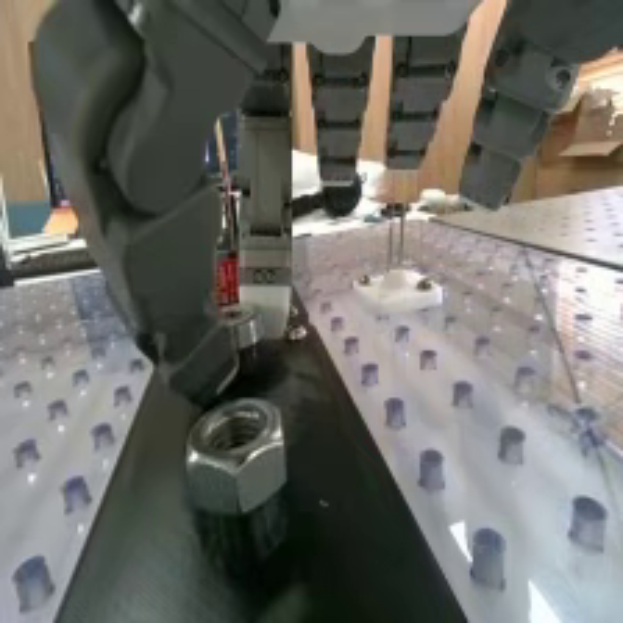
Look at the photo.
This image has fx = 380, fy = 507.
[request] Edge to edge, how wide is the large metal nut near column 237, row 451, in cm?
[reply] 1.8
